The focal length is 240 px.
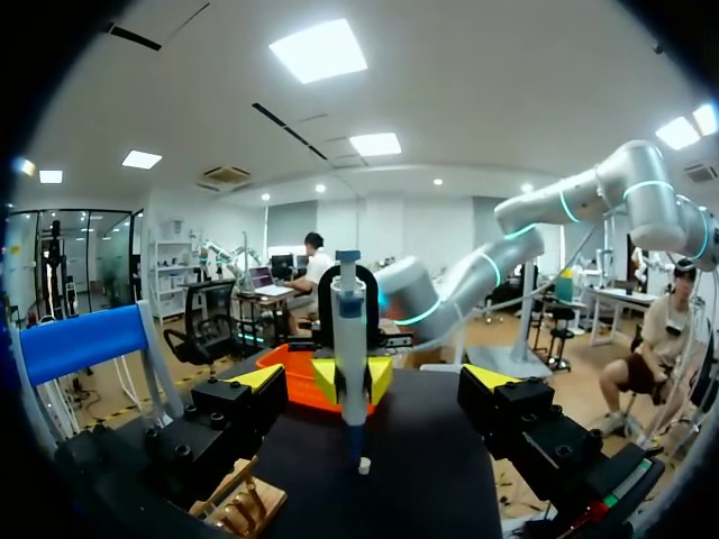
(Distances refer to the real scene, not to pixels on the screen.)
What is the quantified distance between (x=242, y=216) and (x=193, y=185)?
1.909 metres

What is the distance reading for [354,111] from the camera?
2.042 m

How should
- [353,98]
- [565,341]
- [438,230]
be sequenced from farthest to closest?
[438,230] > [565,341] > [353,98]

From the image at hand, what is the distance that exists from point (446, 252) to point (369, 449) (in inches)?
199.28

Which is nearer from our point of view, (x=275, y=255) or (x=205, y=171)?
(x=205, y=171)

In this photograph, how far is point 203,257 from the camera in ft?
7.802

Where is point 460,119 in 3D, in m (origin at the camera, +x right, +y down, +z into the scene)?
(0.979, -1.776, 2.052)

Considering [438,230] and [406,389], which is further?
[438,230]

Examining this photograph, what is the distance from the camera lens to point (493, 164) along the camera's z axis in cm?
311.1

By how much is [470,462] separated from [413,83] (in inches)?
94.64

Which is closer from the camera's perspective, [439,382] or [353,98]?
[439,382]

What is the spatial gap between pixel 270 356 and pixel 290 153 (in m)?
3.309

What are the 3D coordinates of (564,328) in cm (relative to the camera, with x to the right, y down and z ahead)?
(200.6, 49.5, 183.7)

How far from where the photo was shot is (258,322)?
98.49 inches

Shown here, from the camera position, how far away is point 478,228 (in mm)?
4872

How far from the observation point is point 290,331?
8.550ft

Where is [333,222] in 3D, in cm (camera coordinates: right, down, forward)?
(-91.0, -139.6, 558.8)

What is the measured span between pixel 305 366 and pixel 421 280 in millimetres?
410

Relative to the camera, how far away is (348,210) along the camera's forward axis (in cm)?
547.8

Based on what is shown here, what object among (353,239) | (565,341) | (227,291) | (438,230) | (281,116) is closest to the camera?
(227,291)

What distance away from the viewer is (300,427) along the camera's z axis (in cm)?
39.7

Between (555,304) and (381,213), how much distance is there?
4.044 meters

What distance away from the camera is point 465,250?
4962 mm
